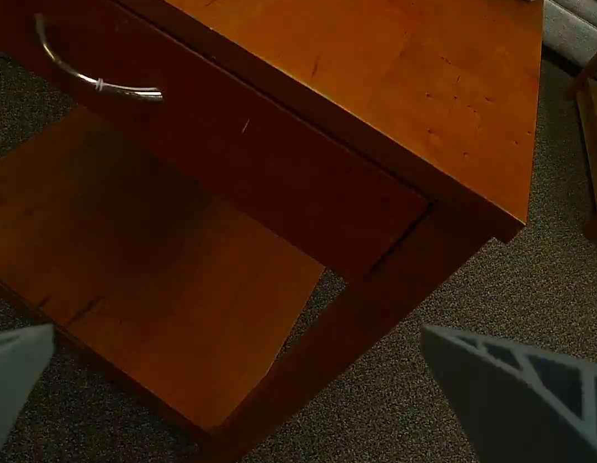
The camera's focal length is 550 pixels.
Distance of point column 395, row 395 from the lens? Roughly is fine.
Depth: 0.95 m.
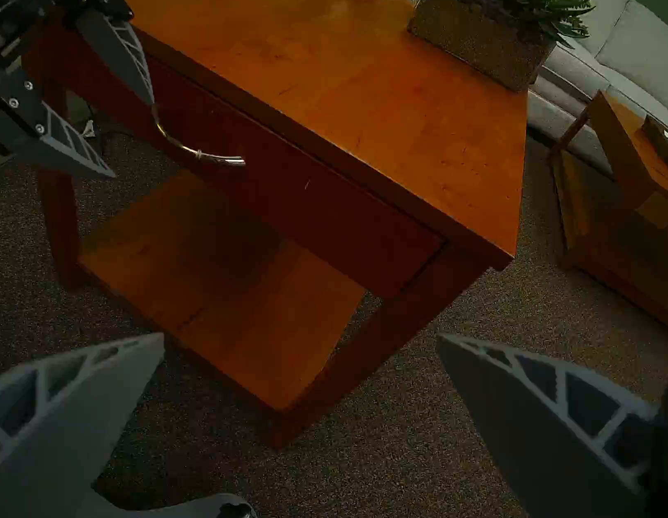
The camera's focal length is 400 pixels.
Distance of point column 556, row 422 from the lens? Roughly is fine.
Depth: 0.07 m.
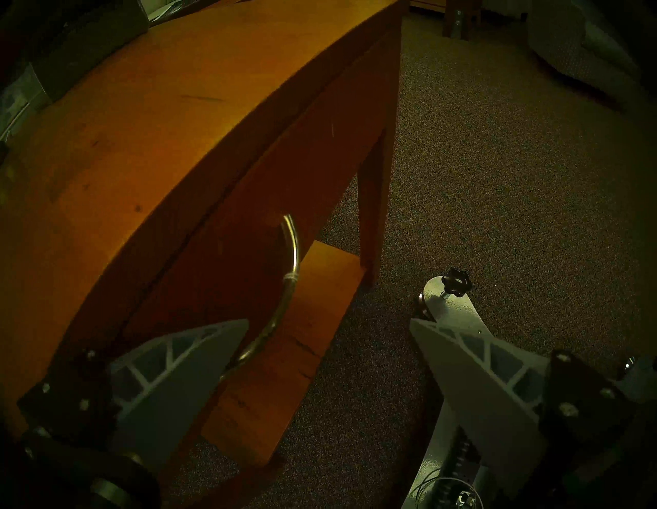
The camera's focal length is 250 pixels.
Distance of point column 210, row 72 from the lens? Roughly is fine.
Depth: 0.12 m.
